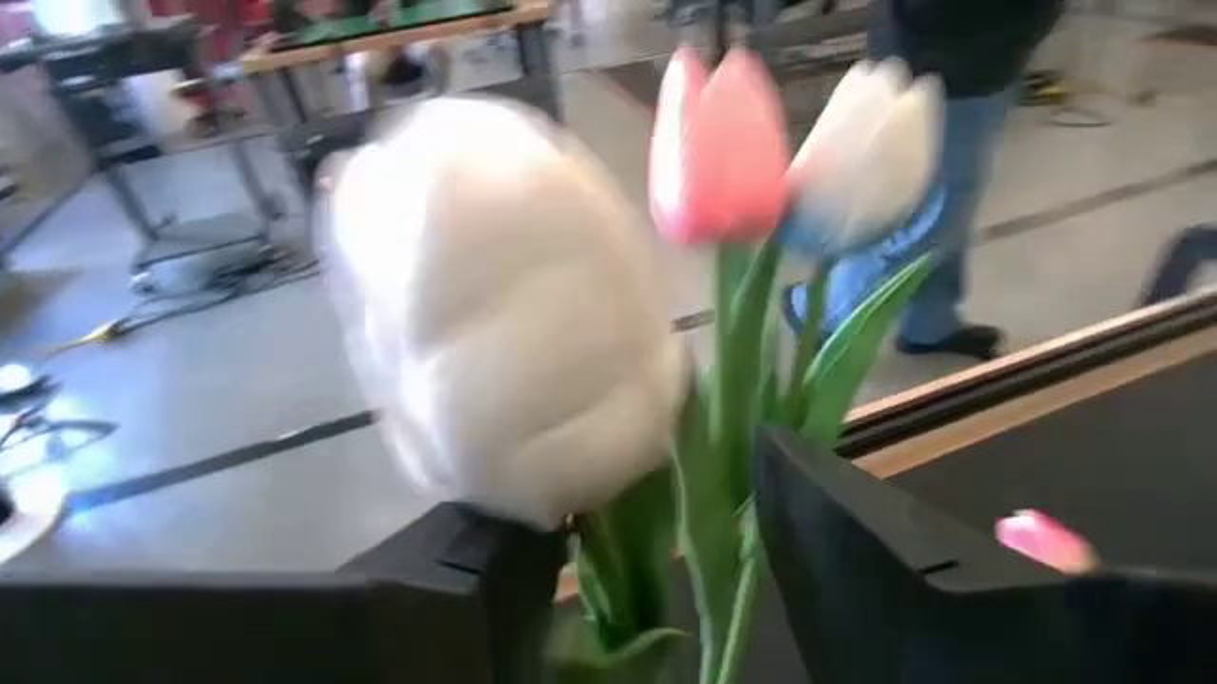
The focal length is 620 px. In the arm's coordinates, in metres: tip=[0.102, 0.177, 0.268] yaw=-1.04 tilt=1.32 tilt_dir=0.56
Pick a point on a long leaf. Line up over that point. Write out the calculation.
Long leaf: pixel (843, 361)
Spot straight below the gripper: (669, 455)
Offset right in the image ≈ 0.052 m
Offset up in the image ≈ 0.063 m
Image right, in the arm's axes = (cos(yaw), sin(yaw)) = (cos(-1.04), sin(-1.04)) = (0.506, -0.862)
Image up, in the arm's axes = (-sin(yaw), cos(yaw)) = (0.862, 0.506)
Move = offset right × image right + offset up × image up = 0.052 × (0.506, -0.862) + 0.063 × (0.862, 0.506) = (0.081, -0.013) m
Target = tip + move = (0.102, 0.177) + (0.081, -0.013) = (0.183, 0.164) m
Length of the move = √(0.081² + (-0.013)²) = 0.082 m
Lined up to begin with (within 0.02 m)? 0.082 ≥ 0.02, so no
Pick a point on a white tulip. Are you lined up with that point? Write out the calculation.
White tulip: pixel (864, 168)
Spot straight below the gripper: (669, 455)
Offset right in the image ≈ 0.054 m
Offset up in the image ≈ 0.064 m
Image right, in the arm's axes = (cos(yaw), sin(yaw)) = (cos(-1.04), sin(-1.04)) = (0.506, -0.862)
Image up, in the arm's axes = (-sin(yaw), cos(yaw)) = (0.862, 0.506)
Move = offset right × image right + offset up × image up = 0.054 × (0.506, -0.862) + 0.064 × (0.862, 0.506) = (0.082, -0.014) m
Target = tip + move = (0.102, 0.177) + (0.082, -0.014) = (0.184, 0.163) m
Length of the move = √(0.082² + (-0.014)²) = 0.083 m
Lined up (within 0.02 m)? 0.083 ≥ 0.02, so no
